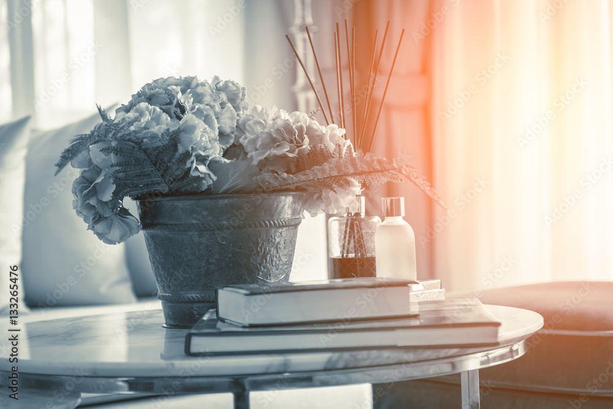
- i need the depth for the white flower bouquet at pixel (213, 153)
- 86.6 centimetres from the camera.
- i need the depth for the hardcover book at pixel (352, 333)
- 74.7 centimetres from the camera.
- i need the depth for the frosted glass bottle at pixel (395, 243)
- 106.1 centimetres from the camera.
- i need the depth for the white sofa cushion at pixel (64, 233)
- 160.8 centimetres from the camera.
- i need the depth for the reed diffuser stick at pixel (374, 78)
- 106.4 centimetres from the camera.
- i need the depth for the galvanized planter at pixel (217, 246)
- 88.3 centimetres from the camera.
